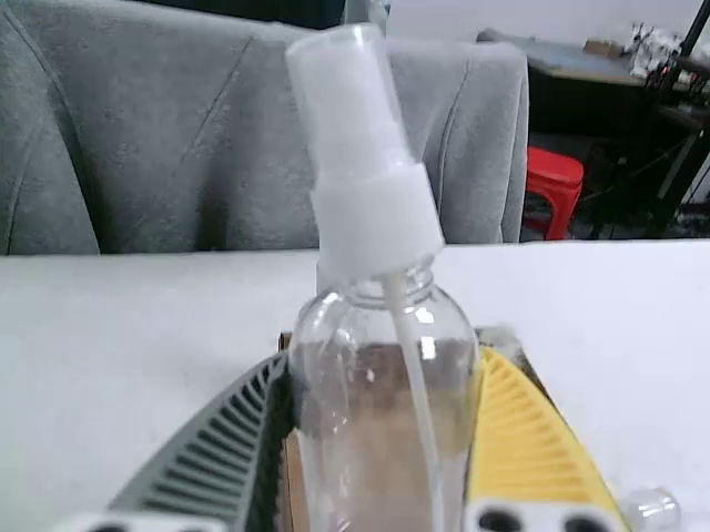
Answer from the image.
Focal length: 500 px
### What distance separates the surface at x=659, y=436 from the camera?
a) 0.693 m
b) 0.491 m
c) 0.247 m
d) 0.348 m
d

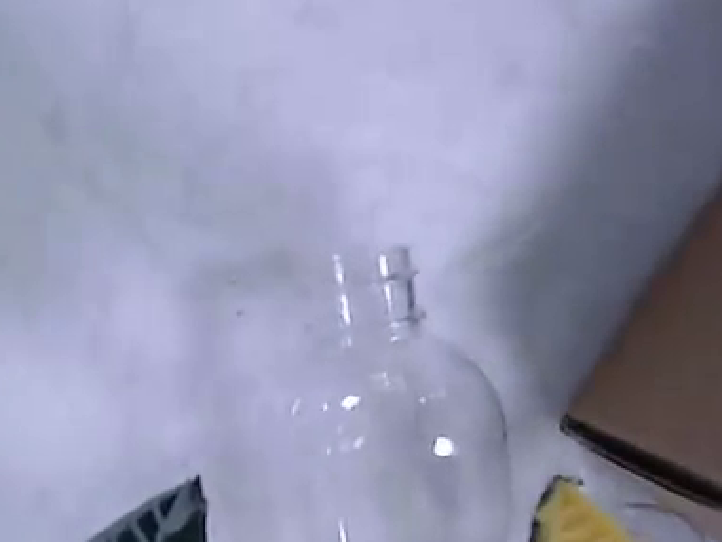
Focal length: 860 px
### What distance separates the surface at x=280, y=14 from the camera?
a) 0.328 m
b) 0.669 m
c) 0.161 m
c

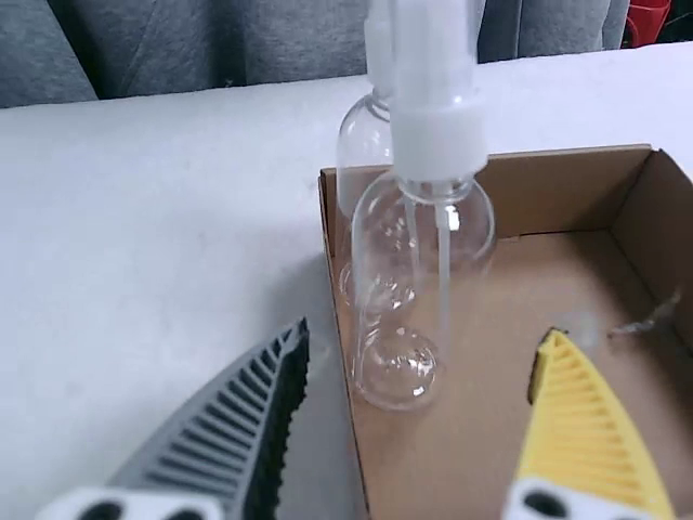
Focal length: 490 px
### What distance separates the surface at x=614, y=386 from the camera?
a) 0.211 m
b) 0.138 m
a

